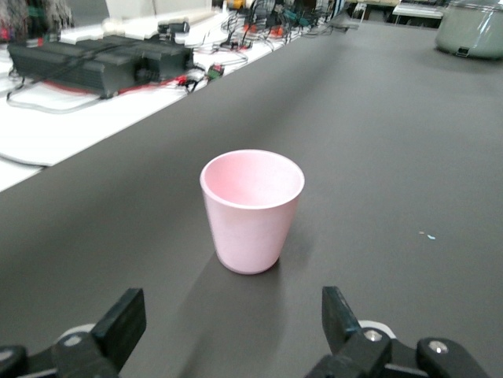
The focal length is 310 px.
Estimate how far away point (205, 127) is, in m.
0.472
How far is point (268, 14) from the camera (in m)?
1.251
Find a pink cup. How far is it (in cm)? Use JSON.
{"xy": [252, 187], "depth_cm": 26.5}
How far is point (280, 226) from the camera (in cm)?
22.0
